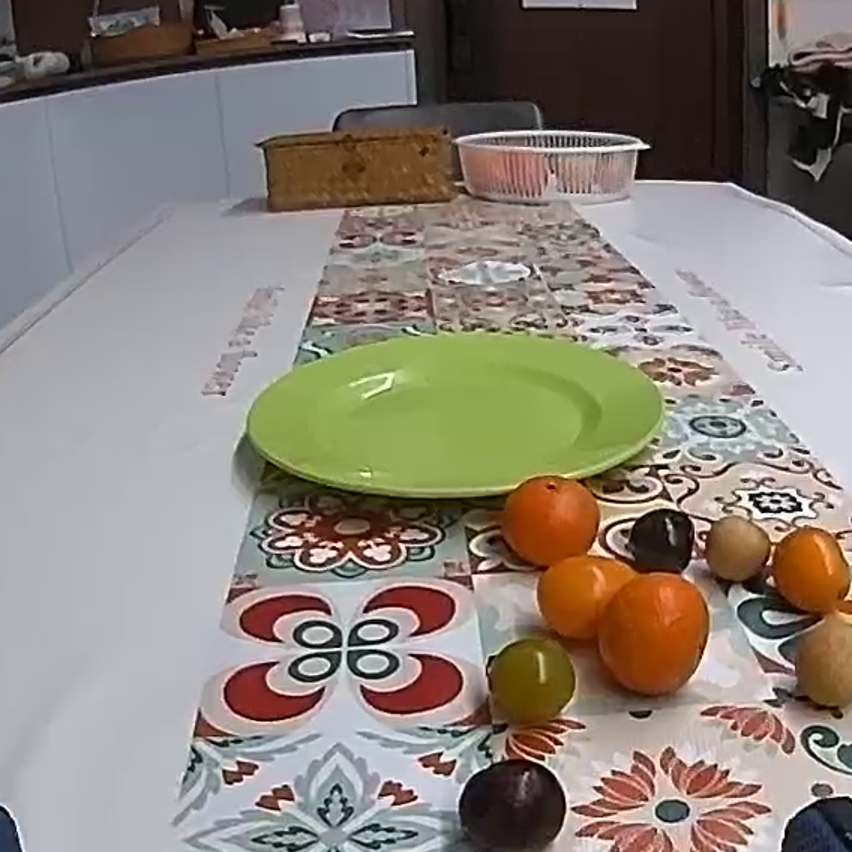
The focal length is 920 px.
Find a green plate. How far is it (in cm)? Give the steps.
Pixel: (423, 411)
Edge pixels: (249, 414), (662, 414)
Span in pixels = 662 - 249 = 413 px
Real span ≈ 21.8 cm
Distance = focal length * real span / span in pixels = 920 * 21.8 / 413 = 48.6 cm
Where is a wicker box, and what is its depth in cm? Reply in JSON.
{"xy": [323, 168], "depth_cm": 116.1}
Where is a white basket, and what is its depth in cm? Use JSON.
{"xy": [524, 168], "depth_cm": 113.9}
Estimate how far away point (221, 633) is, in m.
0.348
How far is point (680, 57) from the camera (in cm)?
231.1
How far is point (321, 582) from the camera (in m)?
0.377
